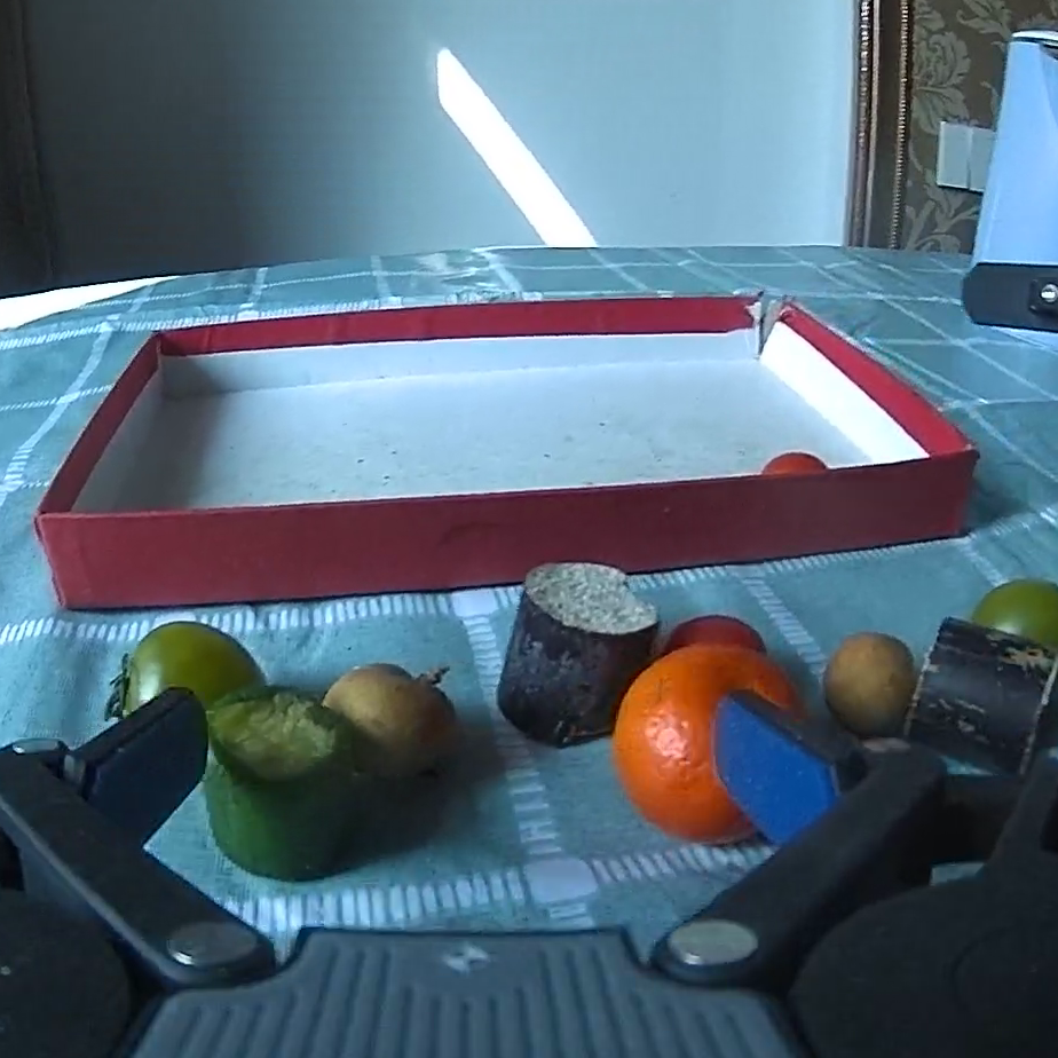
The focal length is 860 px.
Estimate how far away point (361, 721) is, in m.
0.179
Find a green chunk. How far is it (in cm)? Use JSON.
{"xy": [282, 787], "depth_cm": 15.7}
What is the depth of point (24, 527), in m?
0.296
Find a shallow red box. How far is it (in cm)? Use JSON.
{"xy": [489, 538], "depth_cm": 24.7}
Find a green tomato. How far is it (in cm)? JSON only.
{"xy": [1029, 614], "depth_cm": 19.1}
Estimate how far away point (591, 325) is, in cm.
42.1
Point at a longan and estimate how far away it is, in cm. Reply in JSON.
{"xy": [391, 718], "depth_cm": 18.0}
